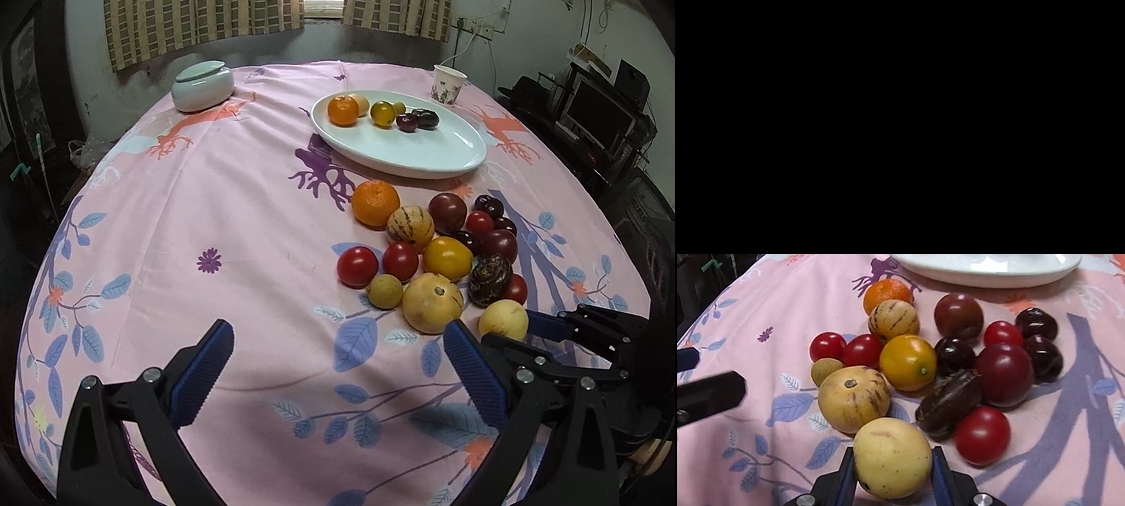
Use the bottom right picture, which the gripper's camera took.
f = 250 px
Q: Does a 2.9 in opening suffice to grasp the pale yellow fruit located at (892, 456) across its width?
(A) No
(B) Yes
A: (B)
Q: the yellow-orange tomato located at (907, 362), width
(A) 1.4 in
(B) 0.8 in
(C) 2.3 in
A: (A)
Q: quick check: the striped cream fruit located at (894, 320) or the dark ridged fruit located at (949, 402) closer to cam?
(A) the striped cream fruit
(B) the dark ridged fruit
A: (B)
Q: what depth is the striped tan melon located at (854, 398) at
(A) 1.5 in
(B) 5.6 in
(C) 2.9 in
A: (B)
